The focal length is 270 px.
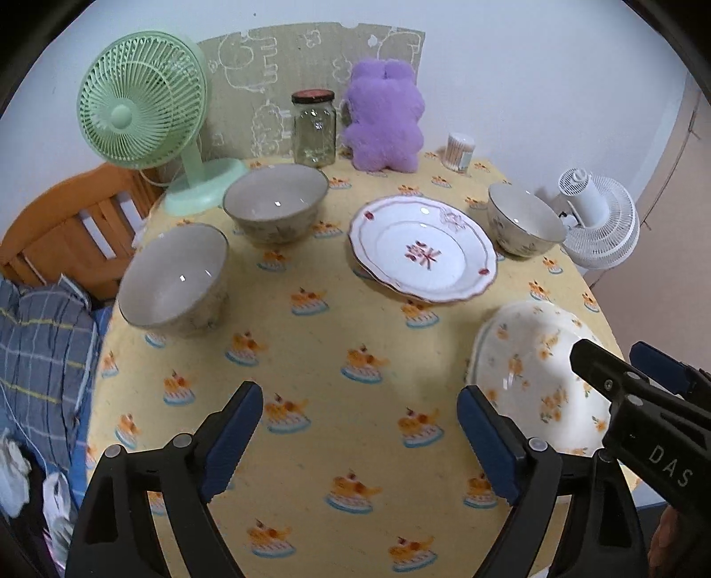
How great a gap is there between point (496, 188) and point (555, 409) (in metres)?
0.29

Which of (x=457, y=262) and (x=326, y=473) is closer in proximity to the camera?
(x=326, y=473)

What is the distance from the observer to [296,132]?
373 millimetres

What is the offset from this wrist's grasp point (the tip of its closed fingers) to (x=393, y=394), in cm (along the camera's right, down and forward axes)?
(3.1, 3.8, 10.0)

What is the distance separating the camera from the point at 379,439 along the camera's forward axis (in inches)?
8.19

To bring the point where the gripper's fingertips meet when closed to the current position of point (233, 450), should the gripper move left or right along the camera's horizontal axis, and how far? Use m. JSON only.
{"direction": "left", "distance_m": 0.042}

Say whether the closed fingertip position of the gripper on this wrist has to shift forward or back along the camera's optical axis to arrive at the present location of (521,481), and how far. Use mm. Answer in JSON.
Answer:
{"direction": "back", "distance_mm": 73}

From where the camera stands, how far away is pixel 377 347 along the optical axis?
0.836ft

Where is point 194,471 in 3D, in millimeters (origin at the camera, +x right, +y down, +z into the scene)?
(-47, 46, 58)

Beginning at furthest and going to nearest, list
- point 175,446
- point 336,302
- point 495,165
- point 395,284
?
point 495,165 > point 336,302 > point 395,284 > point 175,446

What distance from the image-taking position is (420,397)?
22.9cm

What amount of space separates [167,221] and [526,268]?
0.56m

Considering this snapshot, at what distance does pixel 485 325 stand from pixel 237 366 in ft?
0.76

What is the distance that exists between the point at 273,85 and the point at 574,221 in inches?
29.77

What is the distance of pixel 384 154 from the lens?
1.320 feet

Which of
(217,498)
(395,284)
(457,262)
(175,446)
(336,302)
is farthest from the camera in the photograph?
(457,262)

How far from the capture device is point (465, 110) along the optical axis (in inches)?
17.03

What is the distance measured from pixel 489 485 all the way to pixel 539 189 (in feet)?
2.62

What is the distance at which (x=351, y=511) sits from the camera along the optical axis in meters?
0.17

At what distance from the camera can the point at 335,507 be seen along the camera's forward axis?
175 mm

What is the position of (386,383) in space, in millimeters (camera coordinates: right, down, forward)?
(25, 64, 236)

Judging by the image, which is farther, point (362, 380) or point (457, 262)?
point (457, 262)

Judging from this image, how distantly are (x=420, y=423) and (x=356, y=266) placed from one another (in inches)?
7.11

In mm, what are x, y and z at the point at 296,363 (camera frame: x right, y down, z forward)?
(-56, 49, 241)

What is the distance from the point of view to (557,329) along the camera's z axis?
9.27 inches

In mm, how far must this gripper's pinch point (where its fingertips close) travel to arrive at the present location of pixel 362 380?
109

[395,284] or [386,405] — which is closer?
[386,405]
